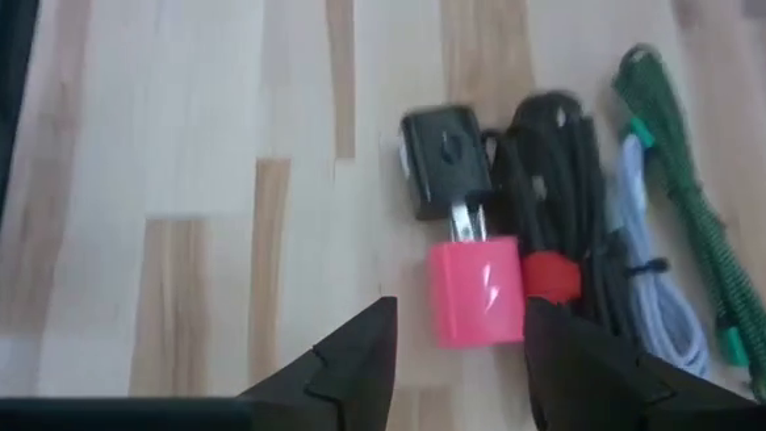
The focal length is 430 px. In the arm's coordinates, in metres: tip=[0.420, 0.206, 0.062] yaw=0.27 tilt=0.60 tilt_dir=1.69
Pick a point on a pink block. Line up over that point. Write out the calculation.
Pink block: at (476, 292)
Where the gripper would land: (434, 320)
Gap right in the image ≈ 0.013 m
Gap up in the image ≈ 0.010 m
Image right, in the arm's axes = (cos(yaw), sin(yaw)) = (cos(0.27), sin(0.27)) = (0.964, 0.267)
Image up, in the arm's axes = (-sin(yaw), cos(yaw)) = (-0.267, 0.964)
Move = gap right × image right + gap up × image up = 0.013 × (0.964, 0.267) + 0.010 × (-0.267, 0.964) = (0.010, 0.013) m
New position = tip + move = (0.420, 0.206) + (0.010, 0.013) = (0.430, 0.219) m
Length of the move = √(0.010² + 0.013²) = 0.016 m
Lined up before moving (within 0.02 m)? 0.016 < 0.02, so yes
